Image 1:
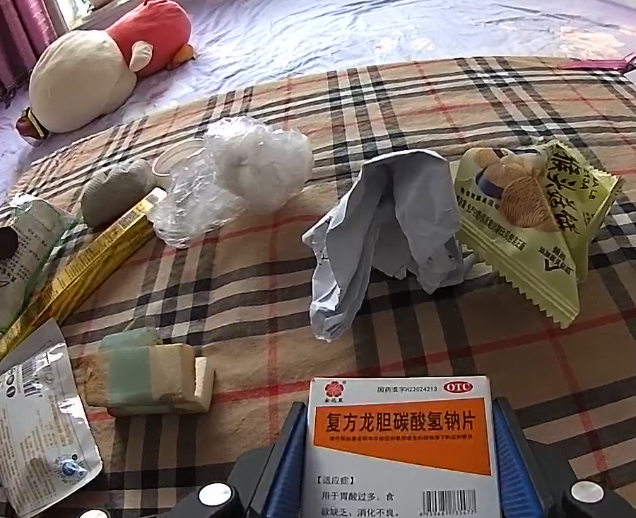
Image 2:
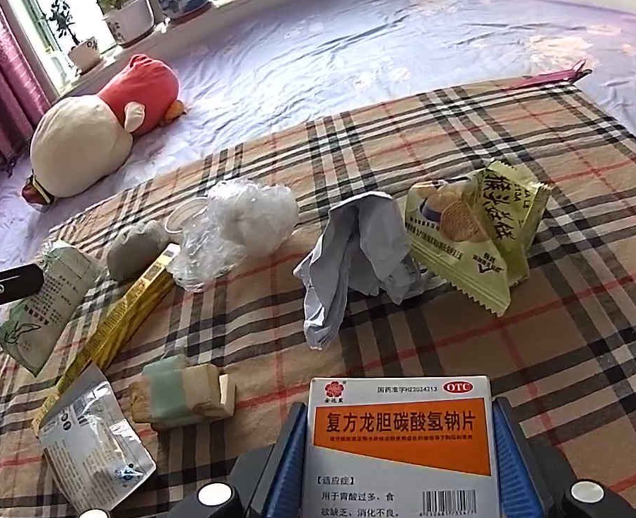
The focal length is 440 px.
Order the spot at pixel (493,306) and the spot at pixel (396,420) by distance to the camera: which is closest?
The spot at pixel (396,420)
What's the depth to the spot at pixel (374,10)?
~134.9 cm
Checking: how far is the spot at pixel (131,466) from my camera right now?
~17.8 cm
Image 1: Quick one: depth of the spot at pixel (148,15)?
~96.8 cm
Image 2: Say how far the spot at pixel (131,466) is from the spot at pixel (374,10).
~154.1 cm
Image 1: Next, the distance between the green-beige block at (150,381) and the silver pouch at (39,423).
~6.9 cm
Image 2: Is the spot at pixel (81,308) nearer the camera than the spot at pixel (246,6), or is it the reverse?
The spot at pixel (81,308)
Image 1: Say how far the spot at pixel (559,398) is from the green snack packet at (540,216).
~6.0 cm
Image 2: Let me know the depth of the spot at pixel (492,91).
~33.6 cm
